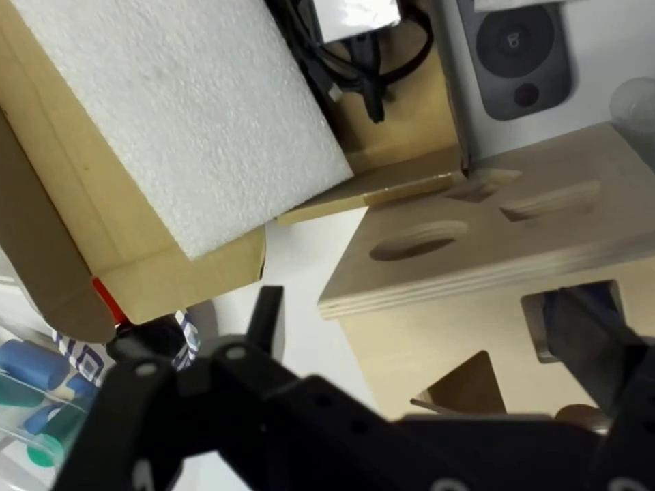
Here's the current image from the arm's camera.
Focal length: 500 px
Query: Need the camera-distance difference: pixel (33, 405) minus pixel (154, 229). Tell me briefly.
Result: 6.0 in.
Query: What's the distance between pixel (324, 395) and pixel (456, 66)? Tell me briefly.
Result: My estimate is 9.7 in.
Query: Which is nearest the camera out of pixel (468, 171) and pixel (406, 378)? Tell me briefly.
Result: Looks like pixel (406, 378).
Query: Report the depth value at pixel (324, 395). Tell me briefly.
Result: Roughly 3.6 in.
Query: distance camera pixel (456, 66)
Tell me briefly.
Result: About 11.4 in.
